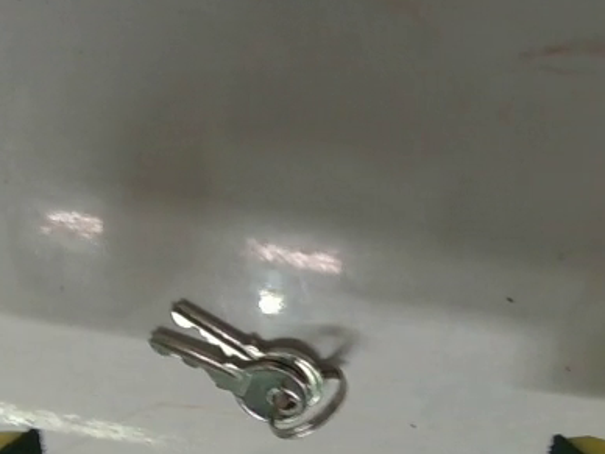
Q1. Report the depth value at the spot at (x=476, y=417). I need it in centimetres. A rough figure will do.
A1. 11

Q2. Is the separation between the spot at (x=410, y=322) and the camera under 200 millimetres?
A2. yep

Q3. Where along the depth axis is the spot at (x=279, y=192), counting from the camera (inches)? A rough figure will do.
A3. 4

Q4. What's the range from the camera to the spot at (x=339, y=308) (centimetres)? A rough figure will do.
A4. 10

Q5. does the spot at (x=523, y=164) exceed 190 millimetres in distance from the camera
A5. nope

